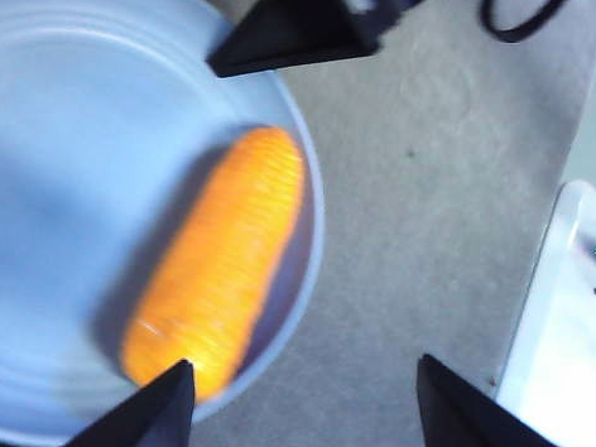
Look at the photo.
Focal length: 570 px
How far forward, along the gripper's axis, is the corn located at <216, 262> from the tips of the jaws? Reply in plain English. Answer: About 13.3 cm along the axis.
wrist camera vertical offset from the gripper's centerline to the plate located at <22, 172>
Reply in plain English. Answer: Moving 0.7 cm up aligns it.
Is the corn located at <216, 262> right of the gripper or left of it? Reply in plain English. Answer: Left!
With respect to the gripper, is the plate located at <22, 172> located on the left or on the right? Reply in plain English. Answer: Left, that's it.
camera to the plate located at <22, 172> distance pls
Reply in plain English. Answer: That's 26.1 cm.
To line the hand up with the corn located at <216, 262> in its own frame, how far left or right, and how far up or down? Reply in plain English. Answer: It's 4.2 cm left and 3.1 cm down in the gripper's frame.
